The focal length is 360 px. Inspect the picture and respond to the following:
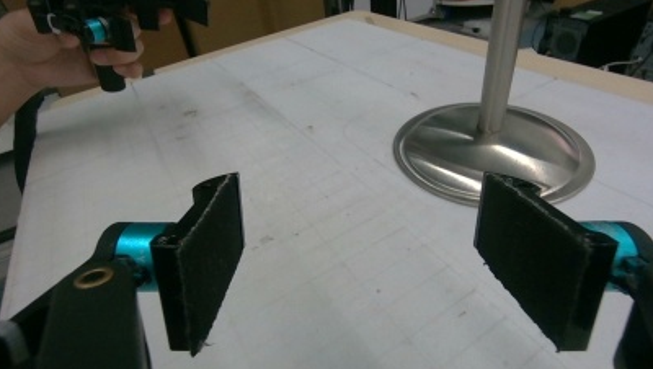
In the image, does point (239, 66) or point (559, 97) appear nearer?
point (559, 97)

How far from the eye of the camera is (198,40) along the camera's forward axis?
171.2 centimetres

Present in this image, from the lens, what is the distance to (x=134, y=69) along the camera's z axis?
1.142 ft

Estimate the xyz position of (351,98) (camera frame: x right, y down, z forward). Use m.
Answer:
(0.028, -0.094, 0.390)

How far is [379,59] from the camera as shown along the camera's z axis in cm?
46.7

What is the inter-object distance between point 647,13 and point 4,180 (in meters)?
2.966

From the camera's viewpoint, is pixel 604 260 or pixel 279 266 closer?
pixel 604 260

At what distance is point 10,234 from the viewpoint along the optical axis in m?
1.346

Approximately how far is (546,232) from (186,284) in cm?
7.3

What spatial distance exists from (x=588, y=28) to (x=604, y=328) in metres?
1.633

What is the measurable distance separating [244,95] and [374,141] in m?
0.197

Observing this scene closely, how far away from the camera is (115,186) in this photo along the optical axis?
313mm

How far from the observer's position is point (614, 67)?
4.981 feet

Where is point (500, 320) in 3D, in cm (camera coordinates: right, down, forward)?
(8.6, 6.8, 17.7)

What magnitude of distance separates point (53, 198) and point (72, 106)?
233 millimetres

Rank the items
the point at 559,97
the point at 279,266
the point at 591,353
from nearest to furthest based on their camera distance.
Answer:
the point at 591,353
the point at 279,266
the point at 559,97

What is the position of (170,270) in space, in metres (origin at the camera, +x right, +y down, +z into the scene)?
(-0.030, 0.017, 0.069)

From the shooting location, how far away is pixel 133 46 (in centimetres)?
26.1

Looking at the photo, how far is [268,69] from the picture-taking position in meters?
0.490

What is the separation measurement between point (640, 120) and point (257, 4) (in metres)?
1.835

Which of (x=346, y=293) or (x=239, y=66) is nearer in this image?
(x=346, y=293)

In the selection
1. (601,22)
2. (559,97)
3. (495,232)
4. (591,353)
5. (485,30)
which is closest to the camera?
(495,232)

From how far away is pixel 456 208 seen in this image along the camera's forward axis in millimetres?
241
